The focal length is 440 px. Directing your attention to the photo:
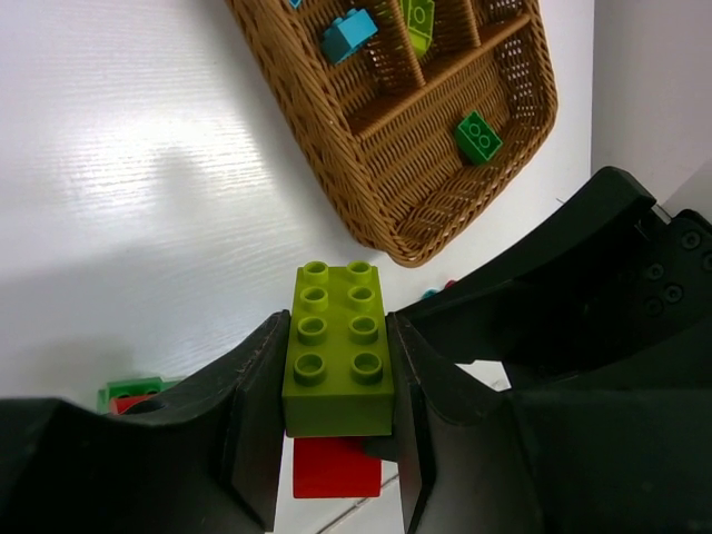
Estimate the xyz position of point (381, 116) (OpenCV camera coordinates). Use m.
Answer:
(0.016, -0.117, 0.336)

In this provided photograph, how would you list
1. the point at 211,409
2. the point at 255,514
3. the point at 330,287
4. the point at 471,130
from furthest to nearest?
the point at 471,130 → the point at 330,287 → the point at 255,514 → the point at 211,409

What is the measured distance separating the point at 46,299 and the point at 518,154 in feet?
1.414

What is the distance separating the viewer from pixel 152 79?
283 millimetres

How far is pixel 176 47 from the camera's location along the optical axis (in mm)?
289

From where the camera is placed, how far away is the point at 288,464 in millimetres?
397

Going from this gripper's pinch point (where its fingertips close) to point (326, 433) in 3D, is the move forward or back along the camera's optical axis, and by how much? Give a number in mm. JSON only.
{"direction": "back", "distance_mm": 24}

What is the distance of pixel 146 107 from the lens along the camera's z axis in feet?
0.928

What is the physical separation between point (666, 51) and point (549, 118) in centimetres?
30.2

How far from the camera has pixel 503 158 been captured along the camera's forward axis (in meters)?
0.463

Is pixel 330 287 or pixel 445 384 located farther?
pixel 330 287

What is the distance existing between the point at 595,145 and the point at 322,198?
21.63 inches

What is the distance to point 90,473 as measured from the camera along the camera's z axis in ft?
0.136

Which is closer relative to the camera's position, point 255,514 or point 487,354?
point 255,514

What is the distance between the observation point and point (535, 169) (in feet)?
1.920

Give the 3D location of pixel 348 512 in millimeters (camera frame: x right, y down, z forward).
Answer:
(-12, 257, 454)

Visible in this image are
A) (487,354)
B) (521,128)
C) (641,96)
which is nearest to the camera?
(487,354)

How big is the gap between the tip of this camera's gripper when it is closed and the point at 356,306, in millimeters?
8

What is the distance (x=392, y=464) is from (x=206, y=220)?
33.9 cm

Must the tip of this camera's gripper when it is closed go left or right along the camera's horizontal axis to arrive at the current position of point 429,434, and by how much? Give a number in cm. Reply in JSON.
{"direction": "right", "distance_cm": 1.8}

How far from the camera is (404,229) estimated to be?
417 millimetres

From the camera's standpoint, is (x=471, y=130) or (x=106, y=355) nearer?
(x=106, y=355)

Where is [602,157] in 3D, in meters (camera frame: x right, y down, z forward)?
(0.401, -0.182, 0.716)

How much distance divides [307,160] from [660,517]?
1.165 ft

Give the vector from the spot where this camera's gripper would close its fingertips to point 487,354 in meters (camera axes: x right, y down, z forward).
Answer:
(0.065, 0.021, 0.050)

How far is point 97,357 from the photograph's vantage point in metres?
0.286

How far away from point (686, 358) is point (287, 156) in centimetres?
30.1
